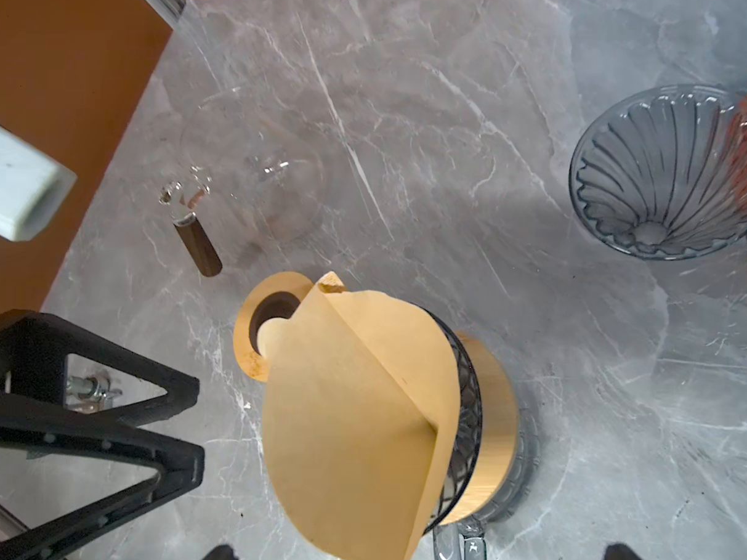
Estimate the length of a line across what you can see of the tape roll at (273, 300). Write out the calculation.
True span: about 9.4 cm
Edges: (242, 368), (289, 272)
Apparent span = sqrt((289 - 242)^2 + (368 - 272)^2) = 107 px
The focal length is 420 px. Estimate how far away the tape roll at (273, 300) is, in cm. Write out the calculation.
Depth = focal length * true span / apparent span = 420 * 9.4 / 107 = 36.9 cm
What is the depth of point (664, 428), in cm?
28.0
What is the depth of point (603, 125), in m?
0.268
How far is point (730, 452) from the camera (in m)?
0.265
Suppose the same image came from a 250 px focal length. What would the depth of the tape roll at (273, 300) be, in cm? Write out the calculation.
Depth = focal length * true span / apparent span = 250 * 9.4 / 107 = 22.0 cm
